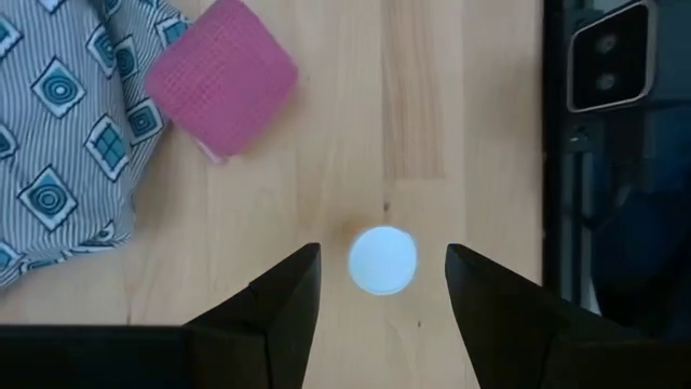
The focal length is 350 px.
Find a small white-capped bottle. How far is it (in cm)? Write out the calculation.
Location: (383, 259)
Endpoints: (382, 225), (382, 295)
Apparent span = 295 - 225 = 70 px
Actual span ~ 2.6 cm
Distance = focal length * actual span / apparent span = 350 * 2.6 / 70 = 13.0 cm
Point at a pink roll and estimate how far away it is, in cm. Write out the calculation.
Location: (224, 76)
Endpoints: (179, 125), (270, 35)
Apparent span = sqrt((270 - 179)**2 + (125 - 35)**2) = 128 px
Actual span ~ 5.2 cm
Distance = focal length * actual span / apparent span = 350 * 5.2 / 128 = 14.2 cm
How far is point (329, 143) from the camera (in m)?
0.19
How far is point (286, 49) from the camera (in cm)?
18.3
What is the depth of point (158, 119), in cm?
16.5
